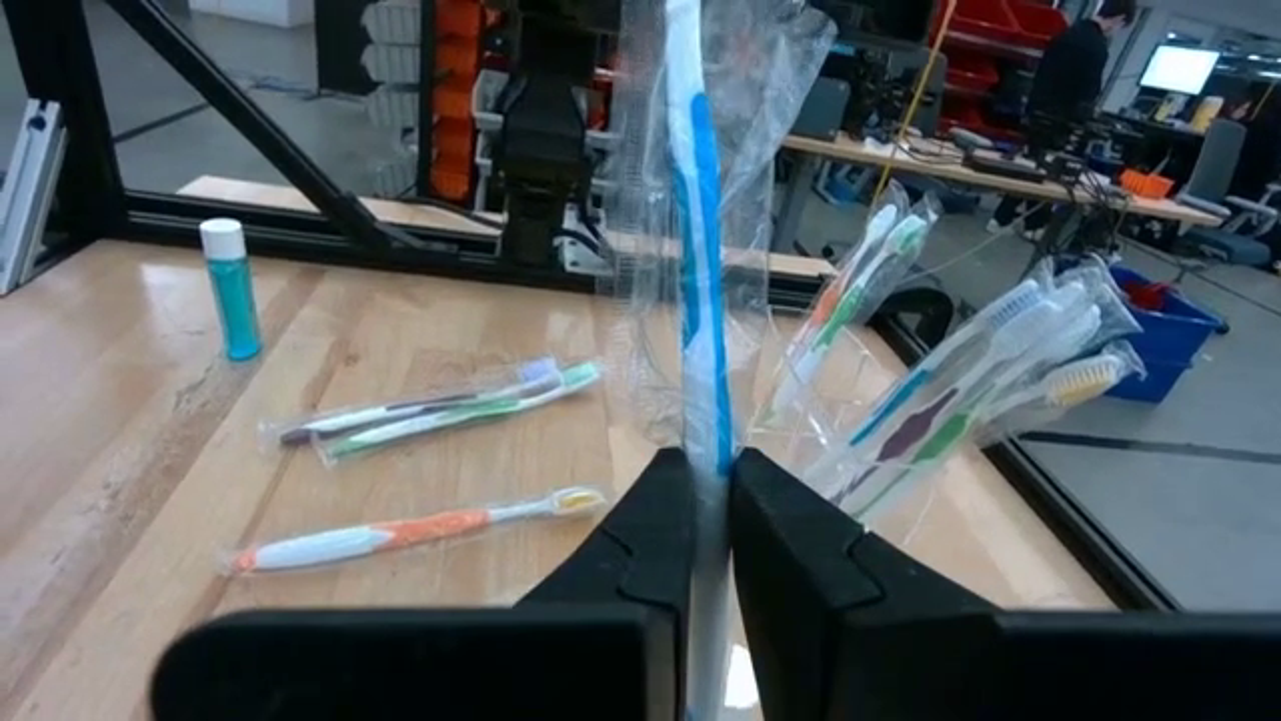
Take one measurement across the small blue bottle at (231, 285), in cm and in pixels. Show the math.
Real size ~ 9.4 cm
Edges: (219, 219), (246, 359)
Size in pixels = sqrt((246 - 219)**2 + (359 - 219)**2) = 143 px
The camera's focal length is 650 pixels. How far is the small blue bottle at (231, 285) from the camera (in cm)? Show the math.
Depth = focal length * real size / size in pixels = 650 * 9.4 / 143 = 42.7 cm
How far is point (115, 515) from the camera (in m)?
0.311
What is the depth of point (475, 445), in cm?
40.5
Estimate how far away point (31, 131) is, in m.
0.473
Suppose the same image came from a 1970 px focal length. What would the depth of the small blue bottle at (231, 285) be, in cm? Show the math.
Depth = focal length * real size / size in pixels = 1970 * 9.4 / 143 = 129.5 cm
